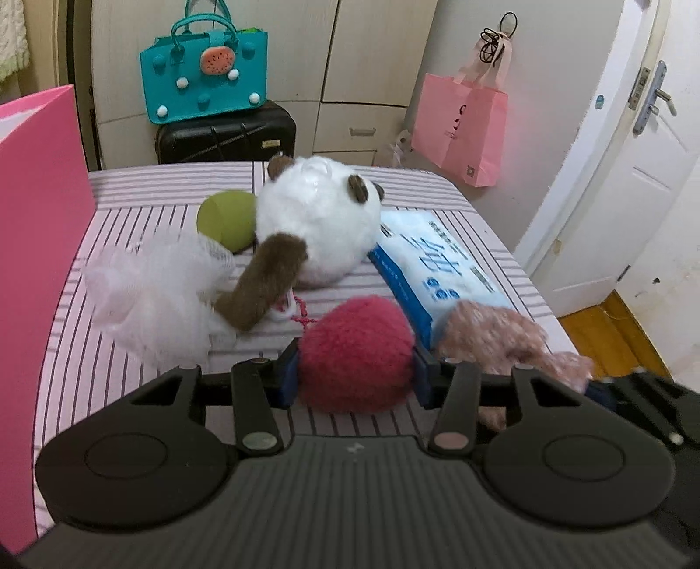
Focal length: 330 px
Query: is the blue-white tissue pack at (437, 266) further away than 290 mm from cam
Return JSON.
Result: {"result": false}
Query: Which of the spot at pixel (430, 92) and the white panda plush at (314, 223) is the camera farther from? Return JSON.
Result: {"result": "spot at pixel (430, 92)"}
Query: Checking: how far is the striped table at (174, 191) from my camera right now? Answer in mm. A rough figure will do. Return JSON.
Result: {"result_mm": 238}
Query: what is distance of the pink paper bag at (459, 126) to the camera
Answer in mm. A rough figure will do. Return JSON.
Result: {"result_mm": 777}
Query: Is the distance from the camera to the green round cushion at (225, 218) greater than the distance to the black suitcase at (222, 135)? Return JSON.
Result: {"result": false}
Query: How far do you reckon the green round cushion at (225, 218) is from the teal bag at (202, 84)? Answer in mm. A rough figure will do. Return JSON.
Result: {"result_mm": 615}
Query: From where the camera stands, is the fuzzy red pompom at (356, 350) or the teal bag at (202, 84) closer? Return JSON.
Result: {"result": "fuzzy red pompom"}
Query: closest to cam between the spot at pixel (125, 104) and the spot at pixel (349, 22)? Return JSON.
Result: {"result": "spot at pixel (125, 104)"}
